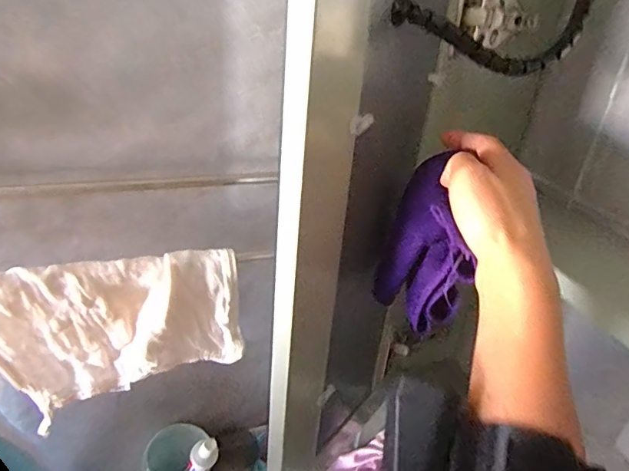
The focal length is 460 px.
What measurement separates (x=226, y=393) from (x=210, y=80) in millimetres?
404

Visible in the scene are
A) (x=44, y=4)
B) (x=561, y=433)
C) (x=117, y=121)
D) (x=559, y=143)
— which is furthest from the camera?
(x=559, y=143)

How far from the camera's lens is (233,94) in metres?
0.414

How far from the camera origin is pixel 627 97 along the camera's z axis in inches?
15.18

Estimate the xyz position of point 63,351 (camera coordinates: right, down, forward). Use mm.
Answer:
(-207, 96, 370)

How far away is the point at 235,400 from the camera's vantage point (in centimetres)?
60.8

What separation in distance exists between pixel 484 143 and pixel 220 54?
23.2cm

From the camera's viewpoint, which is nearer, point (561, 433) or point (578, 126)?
point (561, 433)

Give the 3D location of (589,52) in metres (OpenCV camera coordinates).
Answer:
(0.242, -0.162, 0.408)

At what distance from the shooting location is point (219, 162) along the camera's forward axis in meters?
0.438

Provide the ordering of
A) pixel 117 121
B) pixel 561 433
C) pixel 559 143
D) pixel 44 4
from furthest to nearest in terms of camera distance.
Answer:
pixel 559 143 > pixel 117 121 > pixel 44 4 > pixel 561 433

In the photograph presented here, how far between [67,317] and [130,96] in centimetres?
19.4

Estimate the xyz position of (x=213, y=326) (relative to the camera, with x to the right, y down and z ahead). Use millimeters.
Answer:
(-91, 82, 406)

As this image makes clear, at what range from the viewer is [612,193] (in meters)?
0.407

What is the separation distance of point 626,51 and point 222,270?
1.248 feet

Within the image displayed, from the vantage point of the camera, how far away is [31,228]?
0.412 metres

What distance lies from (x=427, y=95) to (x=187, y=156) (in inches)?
8.77

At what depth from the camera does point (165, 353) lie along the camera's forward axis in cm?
39.3

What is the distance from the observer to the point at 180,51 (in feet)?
1.268

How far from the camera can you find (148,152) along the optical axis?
418mm

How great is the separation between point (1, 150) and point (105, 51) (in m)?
0.121

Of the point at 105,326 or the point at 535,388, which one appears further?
the point at 105,326
